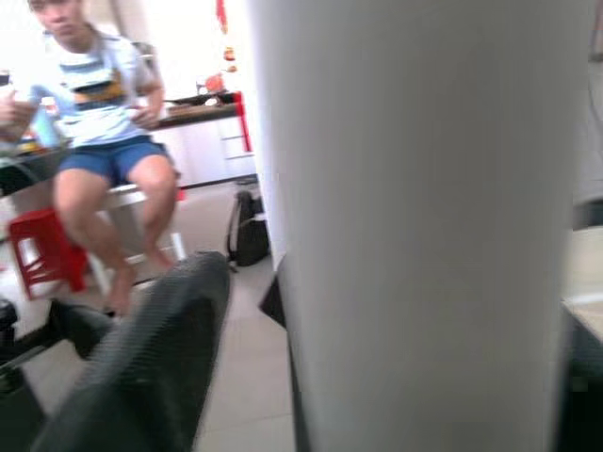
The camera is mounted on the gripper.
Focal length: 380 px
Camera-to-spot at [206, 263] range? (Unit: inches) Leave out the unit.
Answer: 3.4
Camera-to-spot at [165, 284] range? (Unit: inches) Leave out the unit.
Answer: 3.0
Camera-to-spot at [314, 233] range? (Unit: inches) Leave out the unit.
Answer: 1.6
